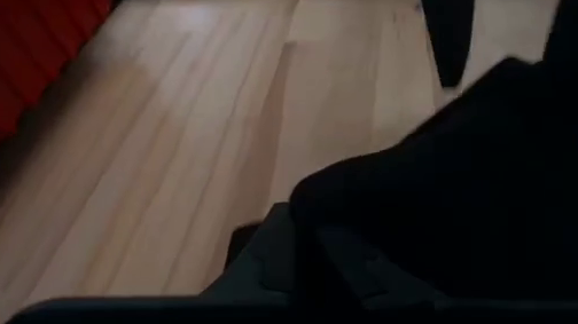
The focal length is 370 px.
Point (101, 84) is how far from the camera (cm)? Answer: It's about 37.5 centimetres away.
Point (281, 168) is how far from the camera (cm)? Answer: It's about 27.6 centimetres away.
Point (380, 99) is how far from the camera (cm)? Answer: It's about 30.8 centimetres away.
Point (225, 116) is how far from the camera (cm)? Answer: It's about 32.0 centimetres away.
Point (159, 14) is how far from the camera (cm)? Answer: It's about 44.9 centimetres away.
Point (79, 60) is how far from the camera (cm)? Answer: It's about 41.1 centimetres away.
